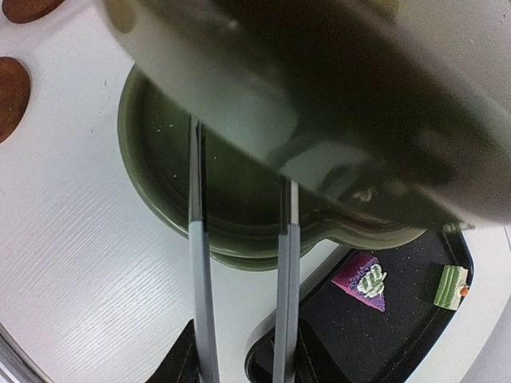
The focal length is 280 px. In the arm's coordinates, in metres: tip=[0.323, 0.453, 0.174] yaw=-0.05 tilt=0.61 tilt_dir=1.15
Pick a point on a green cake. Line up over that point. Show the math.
Green cake: pixel (451, 286)
Where the gripper would land: (248, 331)
Offset right in the image ≈ 0.349 m
Offset up in the image ≈ -0.067 m (measured in the arm's xy plane; from this camera angle, the point appears above the landing spot)
Image right, in the arm's axes = (cos(yaw), sin(yaw)) = (cos(-0.05), sin(-0.05)) = (0.999, -0.050)
Image up, in the arm's axes = (-sin(yaw), cos(yaw)) = (0.050, 0.999)
Move = offset right · image right + offset up · image up = 0.349 · (0.999, -0.050) + (-0.067) · (0.050, 0.999) = (0.345, -0.084) m
Goal = tip + move = (0.323, 0.453) + (0.345, -0.084) = (0.668, 0.369) m
Distance to move = √(0.345² + (-0.084)²) = 0.355 m
Already lined up (within 0.02 m)? 0.355 ≥ 0.02, so no
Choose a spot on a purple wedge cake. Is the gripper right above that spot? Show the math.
Purple wedge cake: pixel (363, 279)
Where the gripper would land: (248, 331)
Offset right in the image ≈ 0.159 m
Offset up in the image ≈ -0.023 m (measured in the arm's xy plane; from this camera angle, the point appears above the landing spot)
Image right, in the arm's axes = (cos(yaw), sin(yaw)) = (cos(-0.05), sin(-0.05)) = (0.999, -0.050)
Image up, in the arm's axes = (-sin(yaw), cos(yaw)) = (0.050, 0.999)
Move = offset right · image right + offset up · image up = 0.159 · (0.999, -0.050) + (-0.023) · (0.050, 0.999) = (0.158, -0.031) m
Goal = tip + move = (0.323, 0.453) + (0.158, -0.031) = (0.481, 0.422) m
Distance to move = √(0.158² + (-0.031)²) = 0.161 m
Lined up (within 0.02 m)? 0.161 ≥ 0.02, so no
